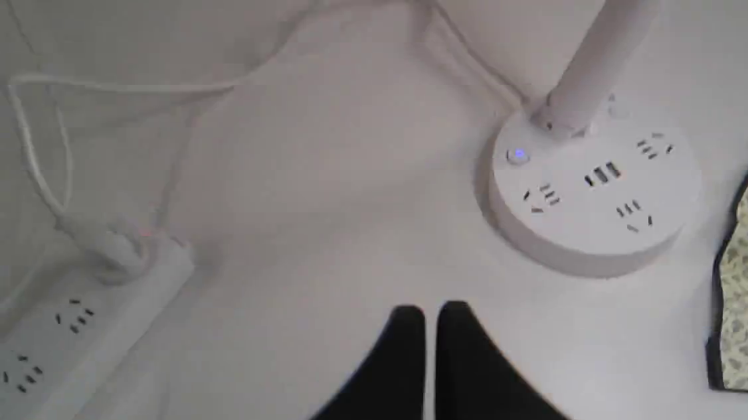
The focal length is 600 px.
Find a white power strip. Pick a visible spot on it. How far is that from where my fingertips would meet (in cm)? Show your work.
Where the fingertips would meet: at (427, 348), depth ≈ 12.2 cm
White power strip: at (69, 342), depth ≈ 37.7 cm
Forward = object depth - fingertip depth = 37.7 - 12.2 = 25.5 cm
Right of the fingertips ≈ -22.0 cm
Down from the fingertips ≈ 5.8 cm
Straight-line distance = √(forward² + right² + down²) = √(25.5² + (-22.0)² + 5.8²) = 34.2 cm
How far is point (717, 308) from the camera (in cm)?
40.4
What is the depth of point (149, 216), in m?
0.464
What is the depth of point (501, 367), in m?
0.090
